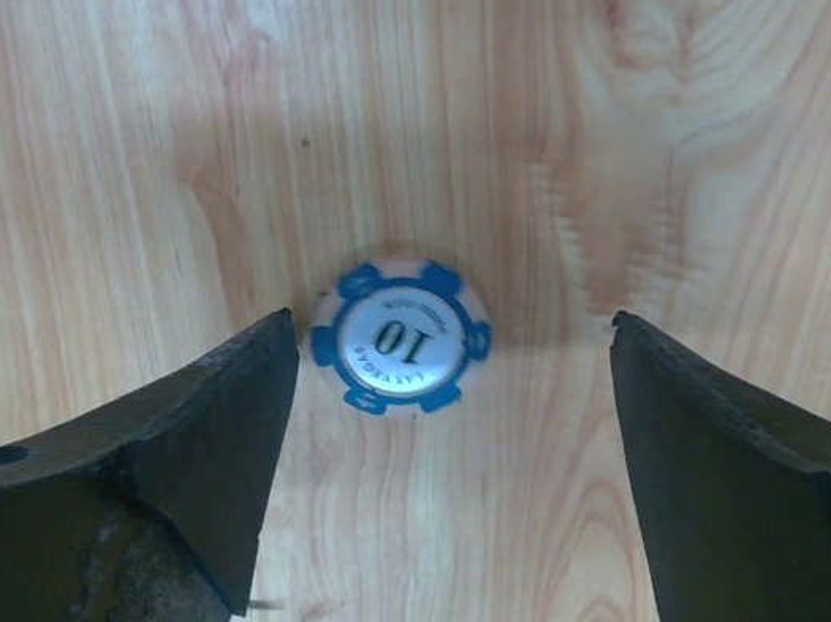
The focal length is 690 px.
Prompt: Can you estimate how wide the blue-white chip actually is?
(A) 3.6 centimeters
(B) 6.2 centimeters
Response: (A)

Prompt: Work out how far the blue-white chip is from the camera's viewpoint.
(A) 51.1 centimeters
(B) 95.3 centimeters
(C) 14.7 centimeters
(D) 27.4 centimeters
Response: (C)

